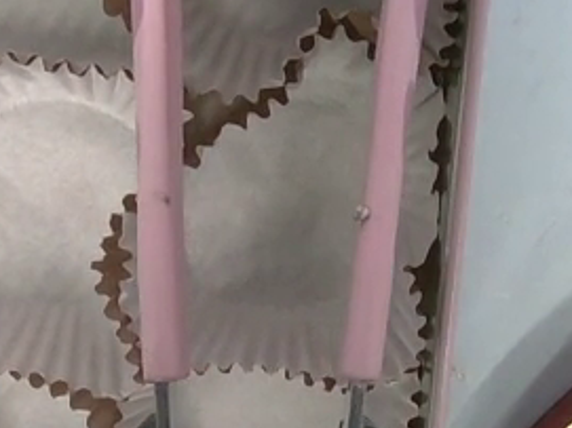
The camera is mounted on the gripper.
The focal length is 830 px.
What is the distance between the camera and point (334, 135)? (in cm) 17.7 centimetres.
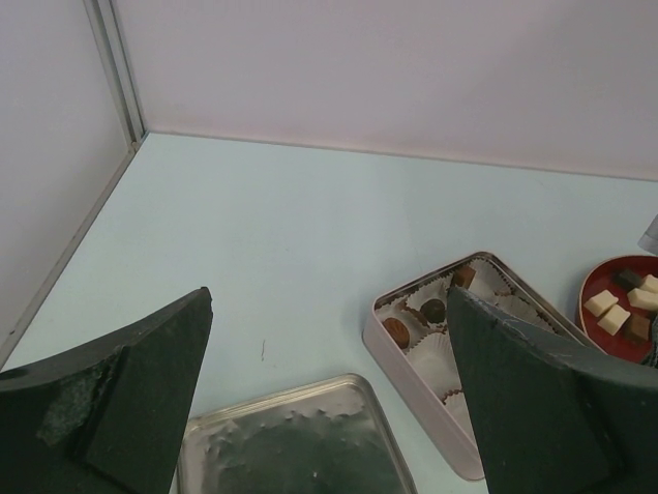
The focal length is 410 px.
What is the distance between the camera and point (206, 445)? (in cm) 34.8 centimetres.
